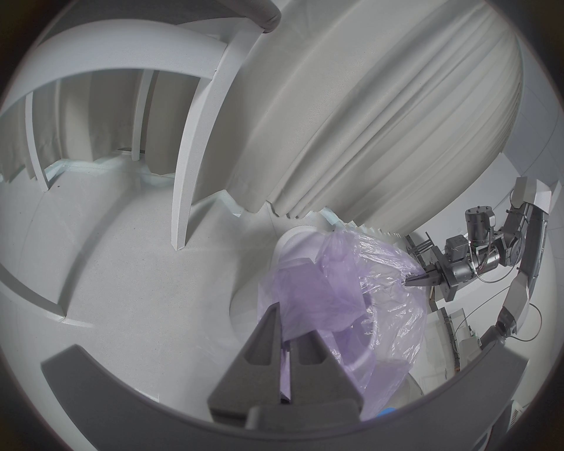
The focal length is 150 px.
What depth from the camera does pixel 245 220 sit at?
520 mm

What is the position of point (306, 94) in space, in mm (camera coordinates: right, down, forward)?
(56, -302, 276)

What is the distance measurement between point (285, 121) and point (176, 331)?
52.9 cm

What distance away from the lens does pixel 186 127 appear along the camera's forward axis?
13.6 centimetres

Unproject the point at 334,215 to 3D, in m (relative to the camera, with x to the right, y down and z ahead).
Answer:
(0.317, -0.064, 0.895)

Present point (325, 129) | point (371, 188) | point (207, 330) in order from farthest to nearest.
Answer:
point (371, 188) > point (325, 129) > point (207, 330)

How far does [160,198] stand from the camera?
1.221 ft

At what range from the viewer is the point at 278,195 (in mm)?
547

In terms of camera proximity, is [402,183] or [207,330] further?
[402,183]

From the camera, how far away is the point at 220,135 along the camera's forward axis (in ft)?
0.981

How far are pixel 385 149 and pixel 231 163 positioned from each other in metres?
0.593

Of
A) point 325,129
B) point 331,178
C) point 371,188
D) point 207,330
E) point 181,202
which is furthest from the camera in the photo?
point 371,188

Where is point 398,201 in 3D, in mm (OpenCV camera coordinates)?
(803, -169, 883)

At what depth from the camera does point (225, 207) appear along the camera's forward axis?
0.502 metres

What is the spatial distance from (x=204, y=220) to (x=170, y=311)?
0.268 metres

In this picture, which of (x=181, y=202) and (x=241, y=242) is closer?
(x=181, y=202)

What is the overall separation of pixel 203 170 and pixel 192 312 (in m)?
0.340

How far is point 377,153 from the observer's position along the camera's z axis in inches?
20.51

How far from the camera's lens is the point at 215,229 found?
17.05 inches

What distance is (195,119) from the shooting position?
5.21 inches

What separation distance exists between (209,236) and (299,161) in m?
0.359

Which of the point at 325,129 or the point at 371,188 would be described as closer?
the point at 325,129

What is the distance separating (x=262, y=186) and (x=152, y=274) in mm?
368
